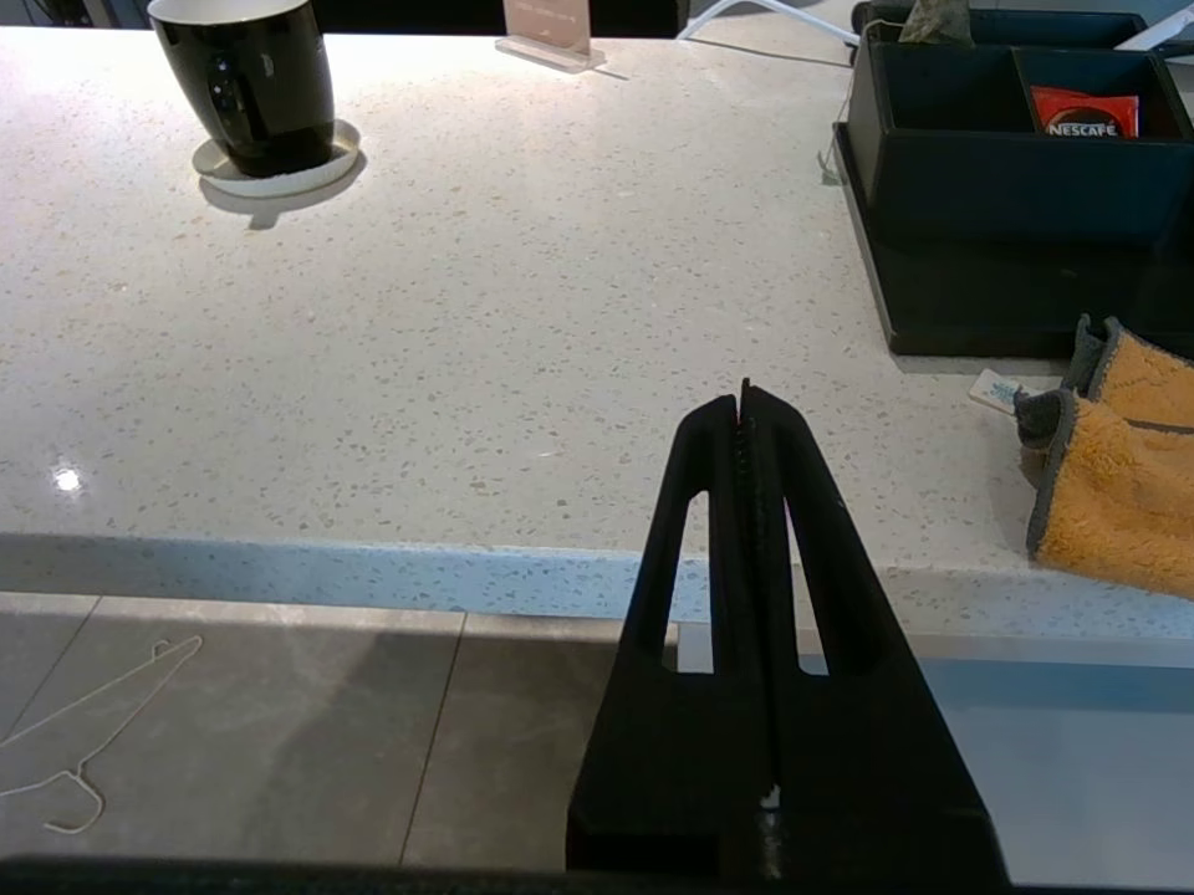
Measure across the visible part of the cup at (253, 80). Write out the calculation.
Physical size: about 8.2 cm
Edges: (186, 92), (327, 69)
Apparent size = sqrt((327 - 186)^2 + (92 - 69)^2) = 143 px
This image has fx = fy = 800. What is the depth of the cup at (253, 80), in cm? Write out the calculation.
Distance from the camera = focal length * physical size / apparent size = 800 * 8.2 / 143 = 45.9 cm
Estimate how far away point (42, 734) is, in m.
1.130
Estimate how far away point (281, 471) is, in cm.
32.1
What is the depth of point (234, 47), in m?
0.448
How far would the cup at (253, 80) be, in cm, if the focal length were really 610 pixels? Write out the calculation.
Distance from the camera = focal length * physical size / apparent size = 610 * 8.2 / 143 = 35.0 cm
